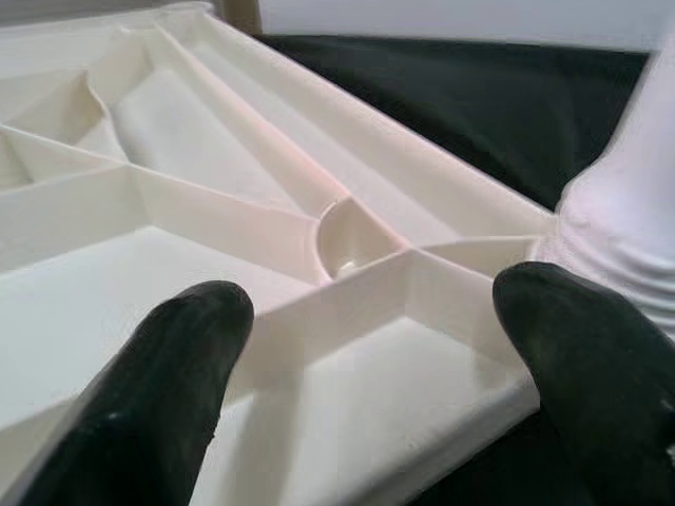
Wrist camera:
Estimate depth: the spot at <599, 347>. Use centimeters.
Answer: Estimated at 6.8 centimeters.
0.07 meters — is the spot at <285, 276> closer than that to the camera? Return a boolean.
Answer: False
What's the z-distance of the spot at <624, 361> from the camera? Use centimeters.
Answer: I'd say 6.4 centimeters.
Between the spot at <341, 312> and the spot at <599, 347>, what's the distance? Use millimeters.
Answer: Just about 74 millimeters.
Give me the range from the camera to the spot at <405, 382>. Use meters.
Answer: It's roughly 0.135 meters from the lens.
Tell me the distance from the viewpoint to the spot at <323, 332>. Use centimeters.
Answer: Approximately 12.9 centimeters.
